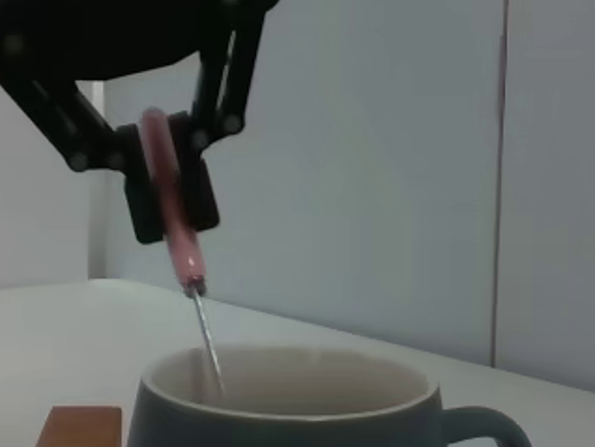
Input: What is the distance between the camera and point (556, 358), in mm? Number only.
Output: 691
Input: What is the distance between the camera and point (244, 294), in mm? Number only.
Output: 885
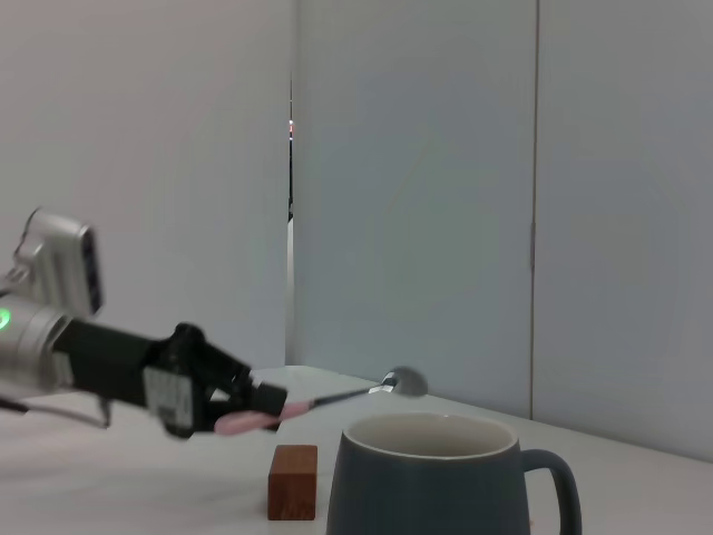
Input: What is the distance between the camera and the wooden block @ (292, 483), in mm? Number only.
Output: 428
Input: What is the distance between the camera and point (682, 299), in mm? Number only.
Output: 600
